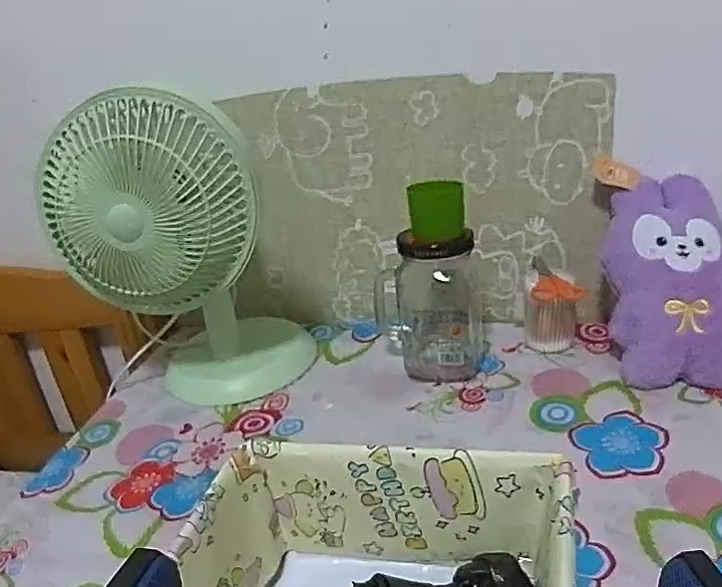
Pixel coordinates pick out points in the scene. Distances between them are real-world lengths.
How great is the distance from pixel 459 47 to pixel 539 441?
1.322 feet

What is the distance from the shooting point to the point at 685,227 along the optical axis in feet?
1.761

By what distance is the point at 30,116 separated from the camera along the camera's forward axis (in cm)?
73.7

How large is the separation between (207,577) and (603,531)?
0.262m

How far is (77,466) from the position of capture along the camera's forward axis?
1.751 ft

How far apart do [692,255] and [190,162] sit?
453 mm

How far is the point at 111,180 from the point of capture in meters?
0.483

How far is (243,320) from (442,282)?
281 mm

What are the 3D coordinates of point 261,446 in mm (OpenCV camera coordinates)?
(-60, 90, 357)

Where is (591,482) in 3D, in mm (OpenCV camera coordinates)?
(173, 140, 422)

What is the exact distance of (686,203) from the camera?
0.556m

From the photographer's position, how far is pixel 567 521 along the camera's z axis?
0.866ft

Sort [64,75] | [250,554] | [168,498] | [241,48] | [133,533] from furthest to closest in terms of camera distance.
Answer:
[64,75], [241,48], [168,498], [133,533], [250,554]

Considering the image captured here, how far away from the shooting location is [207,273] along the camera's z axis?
0.533 meters

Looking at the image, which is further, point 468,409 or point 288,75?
point 288,75

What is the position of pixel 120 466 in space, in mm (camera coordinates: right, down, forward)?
(-228, 154, 526)

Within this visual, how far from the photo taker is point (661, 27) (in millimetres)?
538

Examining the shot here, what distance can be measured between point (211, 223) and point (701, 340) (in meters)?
0.446

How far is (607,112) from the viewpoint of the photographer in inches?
23.16

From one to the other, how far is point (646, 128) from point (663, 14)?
127 millimetres

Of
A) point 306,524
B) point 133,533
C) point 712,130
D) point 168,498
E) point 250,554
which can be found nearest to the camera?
point 250,554

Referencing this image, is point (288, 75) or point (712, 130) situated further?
point (288, 75)

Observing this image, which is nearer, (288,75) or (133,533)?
(133,533)
